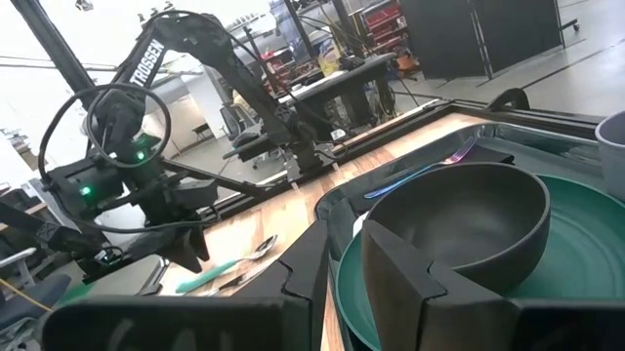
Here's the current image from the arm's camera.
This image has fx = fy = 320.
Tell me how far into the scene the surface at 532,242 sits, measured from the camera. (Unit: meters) It's roughly 0.21 meters from the lens.
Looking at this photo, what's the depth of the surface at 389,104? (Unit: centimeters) Roughly 174 centimeters from the viewpoint.
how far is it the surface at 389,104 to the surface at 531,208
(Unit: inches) 61 inches or so.
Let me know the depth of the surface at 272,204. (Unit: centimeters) Around 73 centimeters.
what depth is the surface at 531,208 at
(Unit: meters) Close to 0.26 meters.
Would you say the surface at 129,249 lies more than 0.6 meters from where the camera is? No.
